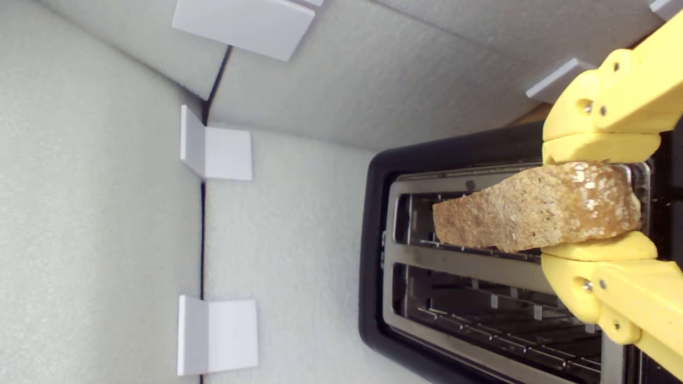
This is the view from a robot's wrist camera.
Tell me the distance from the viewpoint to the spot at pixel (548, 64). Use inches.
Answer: About 20.5 in.
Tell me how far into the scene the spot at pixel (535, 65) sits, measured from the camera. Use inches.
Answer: About 20.5 in.
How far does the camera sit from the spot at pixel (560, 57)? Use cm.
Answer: About 51.1 cm.
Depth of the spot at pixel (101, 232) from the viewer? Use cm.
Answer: About 33.3 cm.
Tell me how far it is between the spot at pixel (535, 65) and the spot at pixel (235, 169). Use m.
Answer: About 0.412 m.
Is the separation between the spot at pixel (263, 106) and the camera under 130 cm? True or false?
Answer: True.
